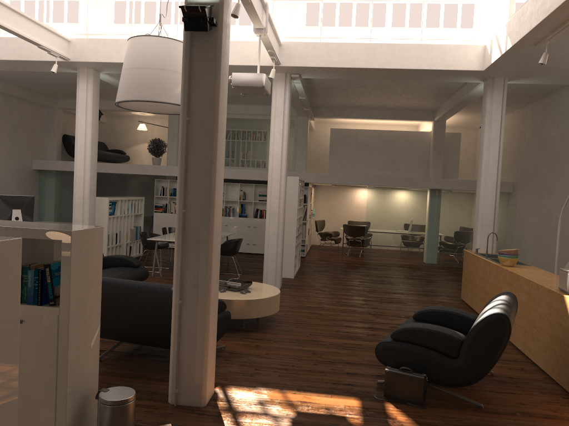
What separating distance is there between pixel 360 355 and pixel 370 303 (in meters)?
3.52

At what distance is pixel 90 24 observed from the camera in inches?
474

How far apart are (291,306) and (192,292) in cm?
502

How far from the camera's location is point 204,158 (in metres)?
5.07

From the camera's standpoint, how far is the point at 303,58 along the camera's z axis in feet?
34.4

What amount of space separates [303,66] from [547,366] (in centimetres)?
718

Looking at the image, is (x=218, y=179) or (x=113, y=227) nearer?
(x=218, y=179)

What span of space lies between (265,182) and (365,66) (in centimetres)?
803

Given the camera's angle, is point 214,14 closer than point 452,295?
Yes

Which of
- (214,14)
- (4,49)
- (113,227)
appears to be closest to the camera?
(214,14)

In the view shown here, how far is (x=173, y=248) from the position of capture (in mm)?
17928

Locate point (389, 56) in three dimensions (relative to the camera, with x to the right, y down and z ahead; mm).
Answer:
(2194, -3259, 10266)

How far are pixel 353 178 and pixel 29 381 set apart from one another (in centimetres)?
1350

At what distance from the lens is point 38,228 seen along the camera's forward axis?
4.06 m

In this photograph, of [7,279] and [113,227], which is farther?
[113,227]

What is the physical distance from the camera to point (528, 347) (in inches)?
289

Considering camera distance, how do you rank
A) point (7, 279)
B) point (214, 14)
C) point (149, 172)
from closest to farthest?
point (7, 279) < point (214, 14) < point (149, 172)

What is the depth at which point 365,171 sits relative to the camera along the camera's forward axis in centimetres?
1796

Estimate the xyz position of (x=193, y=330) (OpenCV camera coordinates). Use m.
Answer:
(-0.96, 1.23, 5.15)

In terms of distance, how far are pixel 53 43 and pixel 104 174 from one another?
12058mm

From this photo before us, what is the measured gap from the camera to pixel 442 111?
15.7 metres

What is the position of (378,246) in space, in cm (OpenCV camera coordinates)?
(323, 116, 1699)

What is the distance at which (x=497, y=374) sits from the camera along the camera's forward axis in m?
6.61
